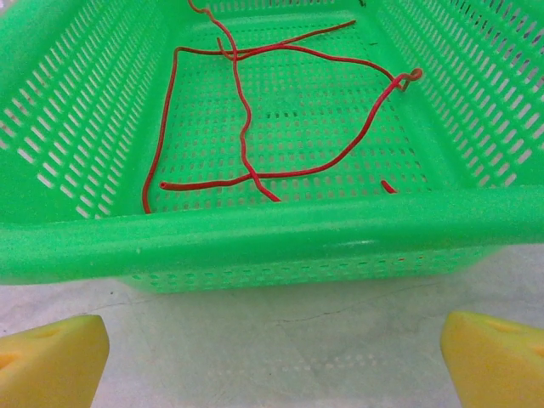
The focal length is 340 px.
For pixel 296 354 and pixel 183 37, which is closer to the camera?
pixel 296 354

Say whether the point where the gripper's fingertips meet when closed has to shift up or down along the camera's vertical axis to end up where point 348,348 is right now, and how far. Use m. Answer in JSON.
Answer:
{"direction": "down", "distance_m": 0.029}

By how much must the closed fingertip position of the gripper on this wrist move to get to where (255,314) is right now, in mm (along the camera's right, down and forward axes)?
(-8, 18, 68)

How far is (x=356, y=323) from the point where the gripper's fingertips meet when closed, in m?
0.077

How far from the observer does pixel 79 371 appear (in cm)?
8.3

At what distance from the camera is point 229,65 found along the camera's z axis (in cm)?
30.0

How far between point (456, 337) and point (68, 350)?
0.098 metres

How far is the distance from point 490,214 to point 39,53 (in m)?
0.193

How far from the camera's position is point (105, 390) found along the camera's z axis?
5.67 inches

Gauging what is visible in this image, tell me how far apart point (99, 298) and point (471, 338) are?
0.165 meters

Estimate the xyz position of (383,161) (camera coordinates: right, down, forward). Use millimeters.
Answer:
(74, -28, 213)

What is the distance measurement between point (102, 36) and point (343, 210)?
200mm

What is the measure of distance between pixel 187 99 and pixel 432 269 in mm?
217

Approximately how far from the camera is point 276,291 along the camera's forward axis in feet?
0.549

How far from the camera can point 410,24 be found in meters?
0.261

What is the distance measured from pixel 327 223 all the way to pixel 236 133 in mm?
169

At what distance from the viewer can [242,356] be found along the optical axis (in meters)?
0.150

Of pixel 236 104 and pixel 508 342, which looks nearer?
pixel 508 342

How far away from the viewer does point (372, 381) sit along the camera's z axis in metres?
0.140

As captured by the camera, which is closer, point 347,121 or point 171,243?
point 171,243

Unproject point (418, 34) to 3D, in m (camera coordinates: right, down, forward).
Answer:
(0.114, -0.130, 0.251)

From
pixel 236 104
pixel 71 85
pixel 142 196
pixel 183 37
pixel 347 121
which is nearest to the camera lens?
pixel 71 85

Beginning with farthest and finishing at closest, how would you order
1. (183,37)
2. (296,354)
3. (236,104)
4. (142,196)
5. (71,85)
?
(183,37) → (236,104) → (142,196) → (71,85) → (296,354)

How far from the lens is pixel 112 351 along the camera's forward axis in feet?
0.505

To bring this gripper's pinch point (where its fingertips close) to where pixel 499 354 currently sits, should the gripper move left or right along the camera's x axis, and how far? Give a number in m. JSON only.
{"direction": "right", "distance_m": 0.048}

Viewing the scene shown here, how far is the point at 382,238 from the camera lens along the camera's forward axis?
8.6cm

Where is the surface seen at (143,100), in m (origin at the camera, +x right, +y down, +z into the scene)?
(-0.090, -0.076, 0.241)
